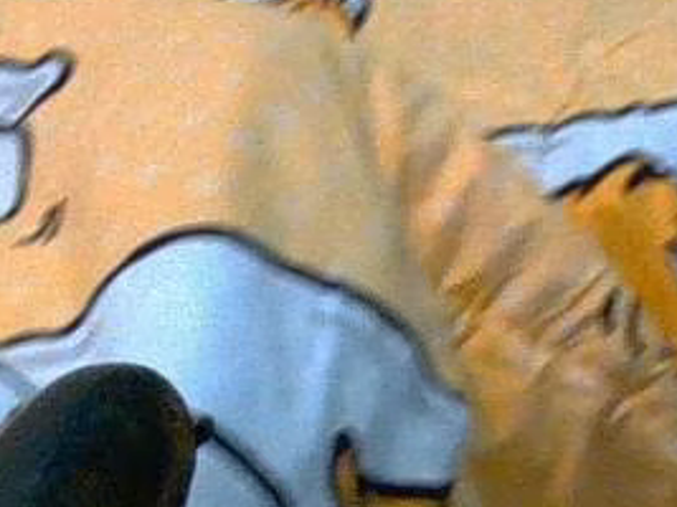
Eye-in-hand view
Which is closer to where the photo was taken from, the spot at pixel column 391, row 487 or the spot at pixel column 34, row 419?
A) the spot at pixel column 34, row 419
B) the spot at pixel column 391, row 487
A
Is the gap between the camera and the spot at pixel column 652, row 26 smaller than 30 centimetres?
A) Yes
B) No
B
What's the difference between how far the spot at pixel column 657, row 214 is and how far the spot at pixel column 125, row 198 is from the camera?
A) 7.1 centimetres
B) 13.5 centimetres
B
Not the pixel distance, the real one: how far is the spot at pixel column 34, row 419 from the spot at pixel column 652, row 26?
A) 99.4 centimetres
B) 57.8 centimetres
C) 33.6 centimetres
B
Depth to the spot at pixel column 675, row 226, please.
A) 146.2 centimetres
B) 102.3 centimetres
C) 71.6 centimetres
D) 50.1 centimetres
D
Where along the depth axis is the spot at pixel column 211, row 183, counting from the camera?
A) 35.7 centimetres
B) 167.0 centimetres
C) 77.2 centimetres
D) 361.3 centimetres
A
